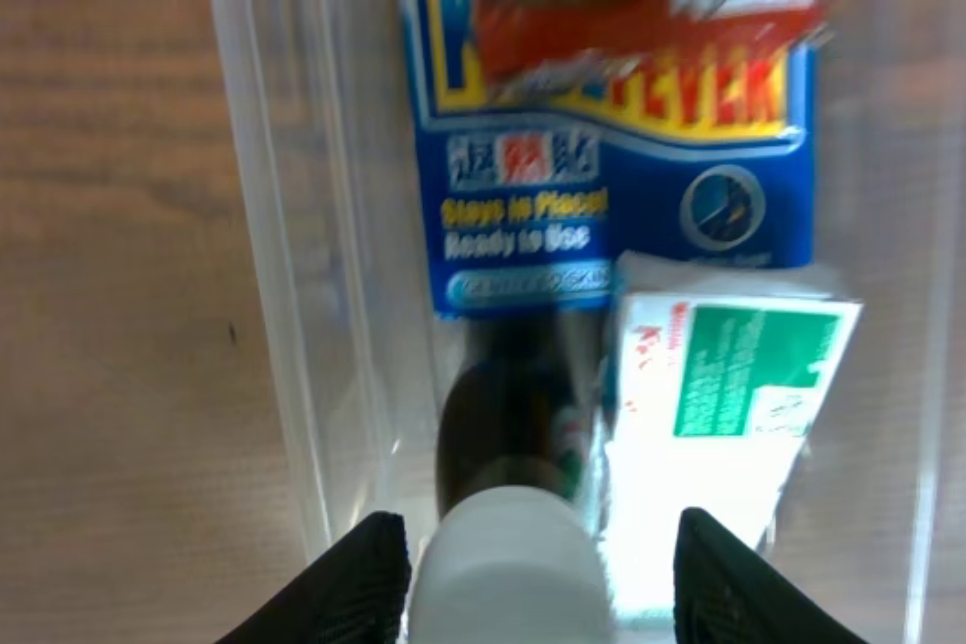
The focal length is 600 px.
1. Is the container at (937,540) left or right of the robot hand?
right
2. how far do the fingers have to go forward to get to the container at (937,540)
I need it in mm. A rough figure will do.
89
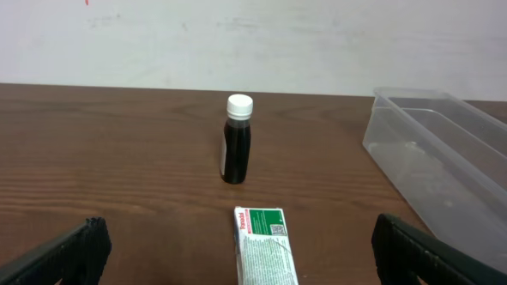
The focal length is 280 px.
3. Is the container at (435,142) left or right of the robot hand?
right
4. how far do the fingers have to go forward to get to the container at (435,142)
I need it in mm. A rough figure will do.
202
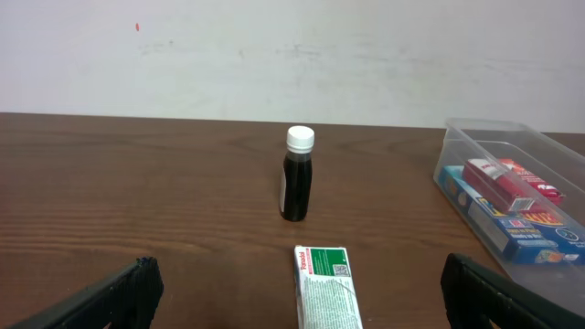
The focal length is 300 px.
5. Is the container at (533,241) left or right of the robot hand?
right
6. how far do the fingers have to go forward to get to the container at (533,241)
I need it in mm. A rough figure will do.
171
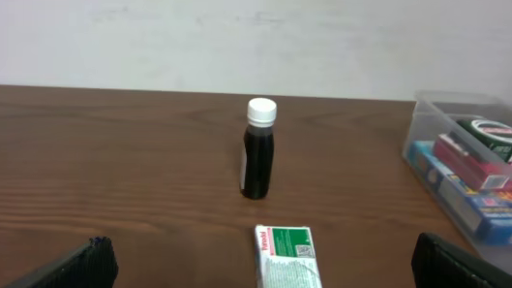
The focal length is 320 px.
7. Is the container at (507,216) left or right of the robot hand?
right
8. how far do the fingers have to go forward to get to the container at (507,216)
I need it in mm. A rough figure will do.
173
